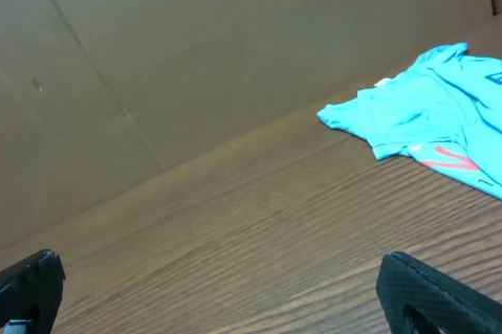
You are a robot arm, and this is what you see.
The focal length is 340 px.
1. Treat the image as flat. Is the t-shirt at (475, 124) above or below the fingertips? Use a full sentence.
In the image, the t-shirt at (475, 124) is above the fingertips.
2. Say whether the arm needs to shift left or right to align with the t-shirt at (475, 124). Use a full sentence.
For alignment with the t-shirt at (475, 124), the direction of travel is right.
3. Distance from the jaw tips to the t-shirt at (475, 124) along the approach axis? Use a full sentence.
The along-axis distance from the fingertips to the t-shirt at (475, 124) works out to 28.2 cm.
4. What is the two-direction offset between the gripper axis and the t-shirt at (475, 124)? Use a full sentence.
To center the t-shirt at (475, 124) on the tool axis, the gripper moves 28.3 cm right and 6.4 cm down.
